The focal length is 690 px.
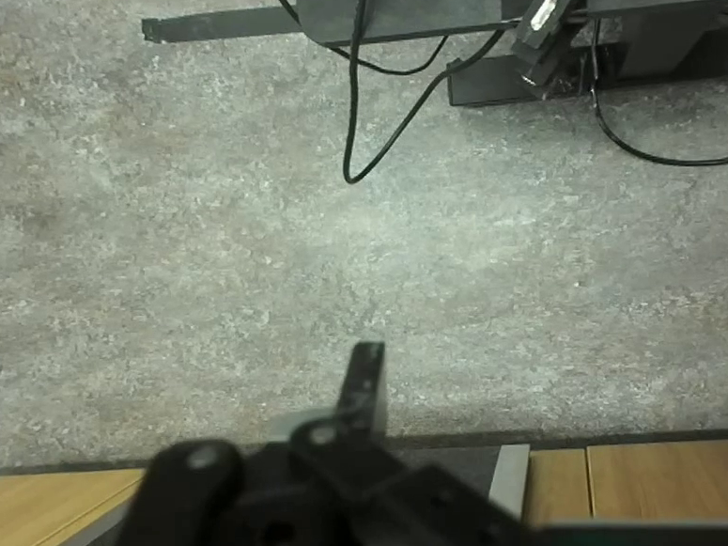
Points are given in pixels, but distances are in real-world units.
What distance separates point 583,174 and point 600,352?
31.5 centimetres

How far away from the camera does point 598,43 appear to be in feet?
3.528

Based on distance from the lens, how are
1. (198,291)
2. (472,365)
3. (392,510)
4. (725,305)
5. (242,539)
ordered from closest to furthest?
(392,510) → (242,539) → (725,305) → (472,365) → (198,291)

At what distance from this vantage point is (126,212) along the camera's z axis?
4.705 ft

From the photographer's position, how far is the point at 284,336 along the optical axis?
4.453ft

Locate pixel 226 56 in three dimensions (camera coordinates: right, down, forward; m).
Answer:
(-0.256, -0.410, 1.342)

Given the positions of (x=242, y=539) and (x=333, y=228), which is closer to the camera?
(x=242, y=539)

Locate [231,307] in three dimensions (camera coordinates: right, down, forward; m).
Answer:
(-0.257, 0.069, 1.387)

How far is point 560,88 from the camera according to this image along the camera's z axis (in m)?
1.104

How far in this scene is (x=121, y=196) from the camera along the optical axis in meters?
1.434

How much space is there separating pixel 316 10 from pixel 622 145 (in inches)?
31.87

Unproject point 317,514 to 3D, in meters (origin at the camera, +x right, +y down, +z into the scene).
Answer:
(-0.008, 0.040, 0.116)

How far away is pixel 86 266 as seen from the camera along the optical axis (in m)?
1.472

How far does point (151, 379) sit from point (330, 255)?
0.465 metres

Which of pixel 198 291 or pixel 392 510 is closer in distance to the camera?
pixel 392 510

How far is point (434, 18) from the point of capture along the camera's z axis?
1.362 feet

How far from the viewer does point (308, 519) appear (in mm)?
116

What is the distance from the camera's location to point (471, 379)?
1250 millimetres

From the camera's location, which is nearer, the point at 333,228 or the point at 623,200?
the point at 623,200

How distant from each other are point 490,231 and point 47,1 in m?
0.987

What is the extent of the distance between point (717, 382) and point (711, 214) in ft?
0.944

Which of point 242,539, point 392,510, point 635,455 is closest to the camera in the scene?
point 392,510

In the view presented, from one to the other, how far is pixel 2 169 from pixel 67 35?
31.0 cm
